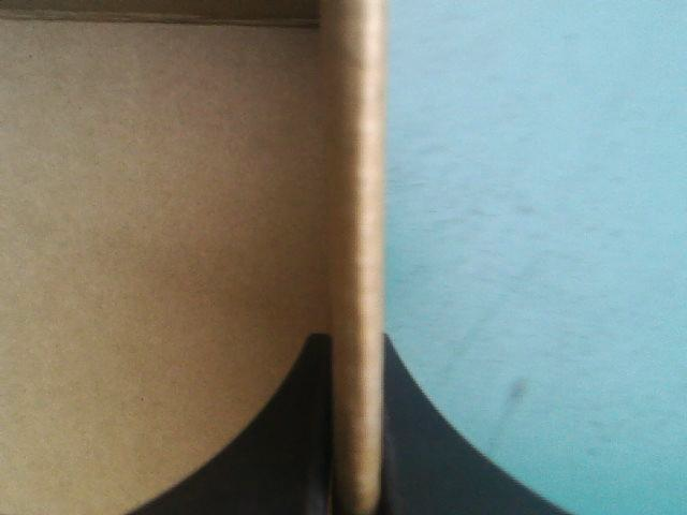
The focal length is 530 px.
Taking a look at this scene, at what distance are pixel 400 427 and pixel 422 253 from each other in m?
0.140

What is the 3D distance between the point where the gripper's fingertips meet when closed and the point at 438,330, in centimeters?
10.8

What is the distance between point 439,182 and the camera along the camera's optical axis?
8.50 inches

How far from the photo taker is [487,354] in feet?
0.742

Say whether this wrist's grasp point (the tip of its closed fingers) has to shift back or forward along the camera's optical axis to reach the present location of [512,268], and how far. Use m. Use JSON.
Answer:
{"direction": "forward", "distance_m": 0.101}

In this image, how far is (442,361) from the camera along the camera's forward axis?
224 mm

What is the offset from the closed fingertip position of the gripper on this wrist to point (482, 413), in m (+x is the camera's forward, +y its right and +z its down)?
(0.106, 0.059, 0.046)

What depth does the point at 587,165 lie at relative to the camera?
22.1cm

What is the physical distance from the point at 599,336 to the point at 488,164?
8.9 centimetres

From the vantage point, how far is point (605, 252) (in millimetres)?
226

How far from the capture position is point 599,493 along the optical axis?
0.233m

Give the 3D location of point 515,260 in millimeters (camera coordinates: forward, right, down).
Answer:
(223, 73, 12)

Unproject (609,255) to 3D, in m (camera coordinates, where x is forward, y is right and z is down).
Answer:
(0.227, 0.113, 0.010)

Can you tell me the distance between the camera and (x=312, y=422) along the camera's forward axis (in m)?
0.082

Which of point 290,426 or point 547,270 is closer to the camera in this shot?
point 290,426

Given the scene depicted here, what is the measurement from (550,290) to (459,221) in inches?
1.95

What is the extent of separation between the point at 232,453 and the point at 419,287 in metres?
0.154

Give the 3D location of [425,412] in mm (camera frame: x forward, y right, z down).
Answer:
(86, 13, 29)

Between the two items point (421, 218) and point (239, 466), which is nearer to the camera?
point (239, 466)

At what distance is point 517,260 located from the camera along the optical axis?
223mm

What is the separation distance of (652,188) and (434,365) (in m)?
0.118

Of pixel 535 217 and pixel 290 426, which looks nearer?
pixel 290 426

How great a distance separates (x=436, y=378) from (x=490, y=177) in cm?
8.7

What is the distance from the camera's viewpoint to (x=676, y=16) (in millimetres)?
215

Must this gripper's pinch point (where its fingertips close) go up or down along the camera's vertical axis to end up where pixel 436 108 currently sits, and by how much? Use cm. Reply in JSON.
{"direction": "up", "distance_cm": 8.2}
